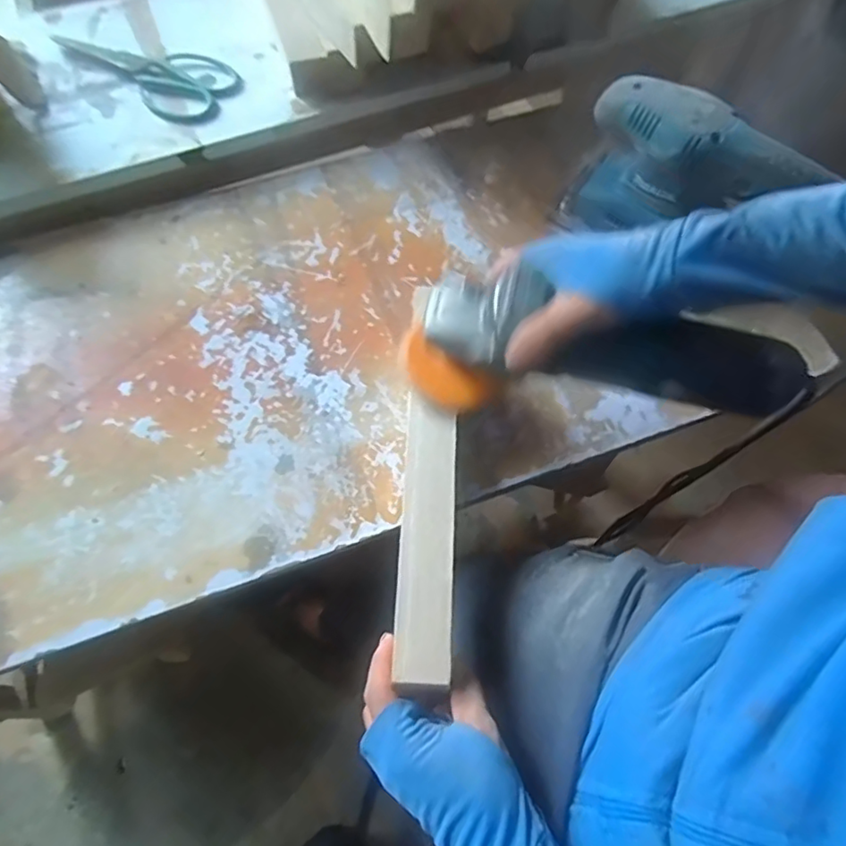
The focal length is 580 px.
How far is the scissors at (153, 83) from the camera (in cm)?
67.1
